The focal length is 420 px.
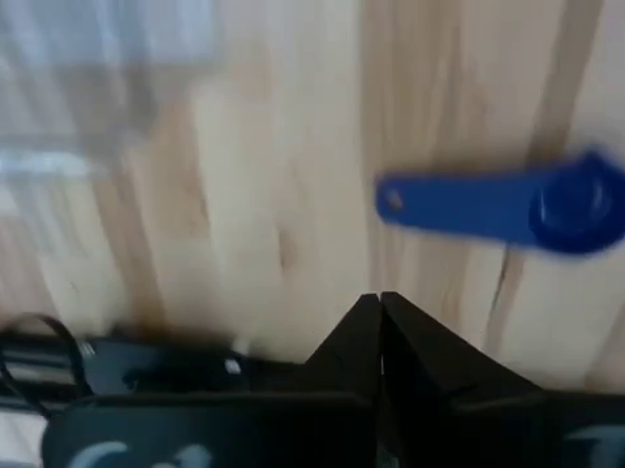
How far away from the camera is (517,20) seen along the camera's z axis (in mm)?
189

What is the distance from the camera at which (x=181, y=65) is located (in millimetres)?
228

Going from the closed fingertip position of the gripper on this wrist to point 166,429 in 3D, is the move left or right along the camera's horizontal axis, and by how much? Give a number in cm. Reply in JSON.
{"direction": "left", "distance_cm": 2.9}

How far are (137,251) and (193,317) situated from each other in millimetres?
60

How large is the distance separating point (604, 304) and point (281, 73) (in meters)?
0.232

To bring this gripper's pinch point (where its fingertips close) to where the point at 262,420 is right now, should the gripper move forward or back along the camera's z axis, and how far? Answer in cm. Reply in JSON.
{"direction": "back", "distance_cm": 7.3}

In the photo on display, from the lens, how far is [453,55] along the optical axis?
20.1cm

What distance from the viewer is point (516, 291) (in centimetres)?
25.0

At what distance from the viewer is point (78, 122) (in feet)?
0.833

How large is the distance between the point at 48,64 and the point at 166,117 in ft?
0.228

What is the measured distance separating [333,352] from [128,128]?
22.4 cm

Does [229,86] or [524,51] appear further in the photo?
[229,86]

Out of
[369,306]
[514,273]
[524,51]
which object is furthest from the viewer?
[514,273]

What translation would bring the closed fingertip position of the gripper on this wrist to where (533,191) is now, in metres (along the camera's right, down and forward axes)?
(0.097, -0.042, 0.102)

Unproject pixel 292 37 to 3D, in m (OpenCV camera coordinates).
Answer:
(-0.010, -0.098, 0.211)

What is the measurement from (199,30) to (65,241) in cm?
17.3

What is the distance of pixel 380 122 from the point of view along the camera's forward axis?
0.726ft

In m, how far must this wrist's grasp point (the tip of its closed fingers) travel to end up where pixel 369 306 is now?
0.015

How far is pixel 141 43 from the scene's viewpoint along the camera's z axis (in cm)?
22.7

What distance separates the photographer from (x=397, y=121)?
21.9cm

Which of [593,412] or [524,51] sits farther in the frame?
[524,51]

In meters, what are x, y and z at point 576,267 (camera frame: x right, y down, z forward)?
(0.155, 0.019, 0.237)

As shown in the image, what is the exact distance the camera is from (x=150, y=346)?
1.009 feet

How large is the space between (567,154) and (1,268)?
379mm

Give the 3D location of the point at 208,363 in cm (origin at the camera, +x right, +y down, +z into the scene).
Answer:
(-7.3, 9.2, 30.3)

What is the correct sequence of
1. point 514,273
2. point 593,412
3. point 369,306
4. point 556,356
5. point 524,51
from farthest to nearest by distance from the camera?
1. point 556,356
2. point 514,273
3. point 524,51
4. point 369,306
5. point 593,412

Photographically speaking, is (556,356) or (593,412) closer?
(593,412)
